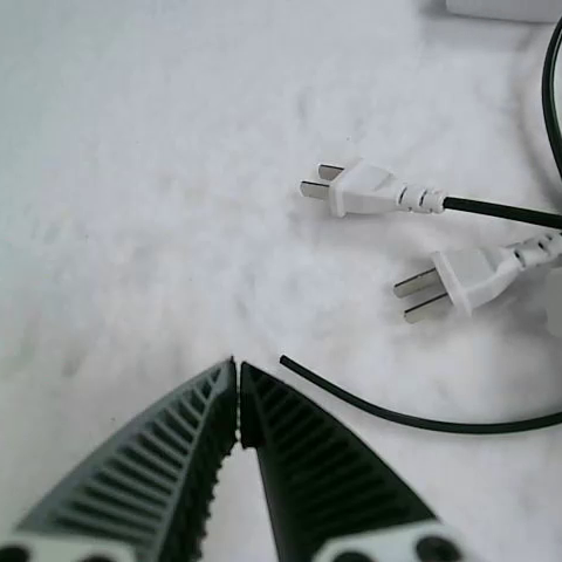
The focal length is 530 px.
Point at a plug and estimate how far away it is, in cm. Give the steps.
Position in the image: (471, 275)
Endpoints: (477, 247), (486, 302)
Span in pixels = sqrt((486 - 477)^2 + (302 - 247)^2) = 56 px
Physical span: about 1.7 cm
Depth = focal length * physical span / span in pixels = 530 * 1.7 / 56 = 16.1 cm
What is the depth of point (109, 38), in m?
0.224
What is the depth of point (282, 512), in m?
0.088
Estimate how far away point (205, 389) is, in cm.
11.7
